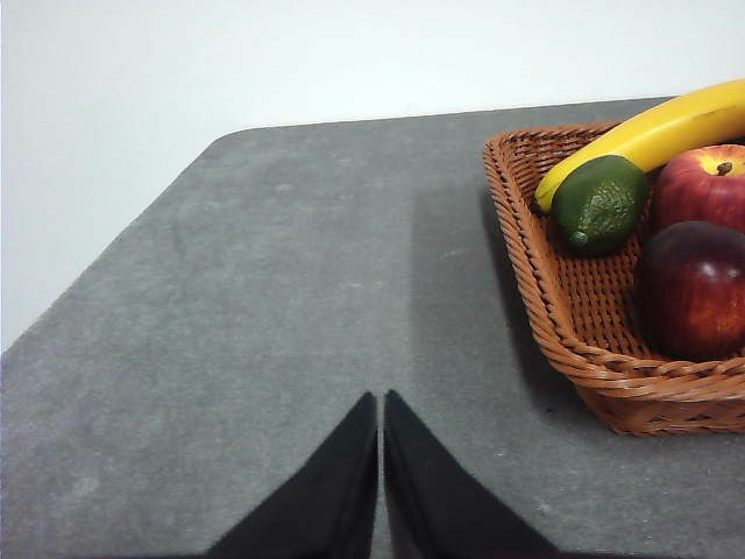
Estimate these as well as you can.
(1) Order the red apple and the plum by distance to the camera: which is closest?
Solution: The plum
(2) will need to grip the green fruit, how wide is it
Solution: Approximately 5.3 cm
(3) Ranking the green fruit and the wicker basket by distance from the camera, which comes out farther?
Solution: The green fruit
